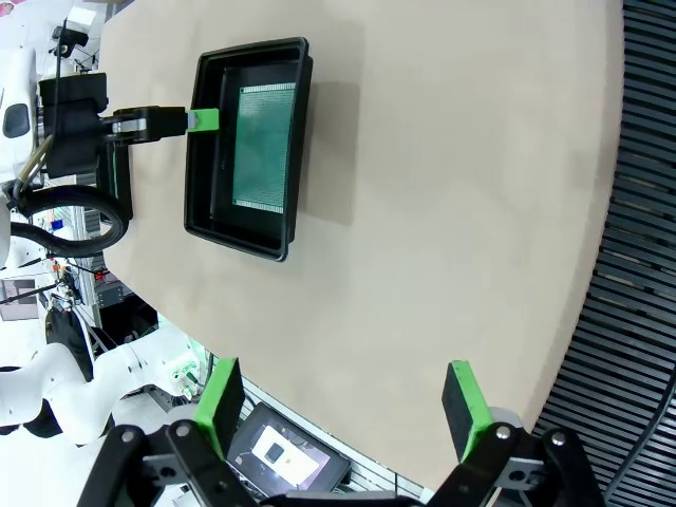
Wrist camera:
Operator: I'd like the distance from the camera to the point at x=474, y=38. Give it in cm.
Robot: 23.0 cm
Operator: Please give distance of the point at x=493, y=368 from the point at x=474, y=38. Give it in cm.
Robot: 25.8 cm
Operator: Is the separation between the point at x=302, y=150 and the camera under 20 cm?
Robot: no
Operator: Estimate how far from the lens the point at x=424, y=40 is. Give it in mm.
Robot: 253 mm
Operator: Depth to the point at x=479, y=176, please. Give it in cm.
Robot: 25.8 cm
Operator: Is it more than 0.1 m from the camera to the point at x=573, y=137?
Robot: yes
